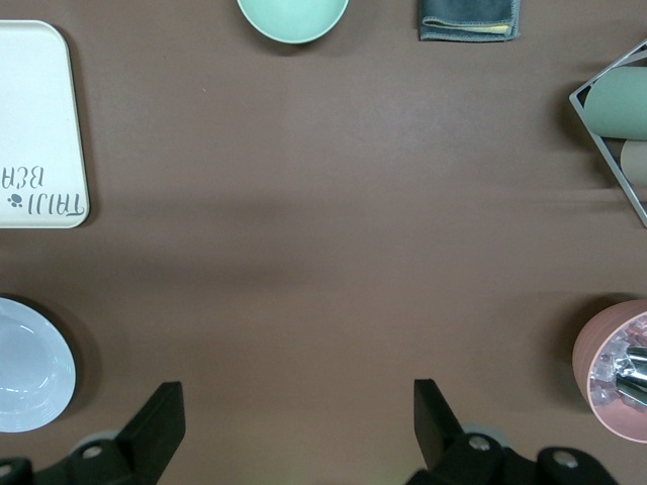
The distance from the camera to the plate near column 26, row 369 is 23.5 in.
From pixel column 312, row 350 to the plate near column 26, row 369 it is 17.4 in.
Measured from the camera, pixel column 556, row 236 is 21.6 in away.
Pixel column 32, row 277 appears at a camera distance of 22.7 in.
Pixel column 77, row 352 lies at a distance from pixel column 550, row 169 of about 29.4 in.
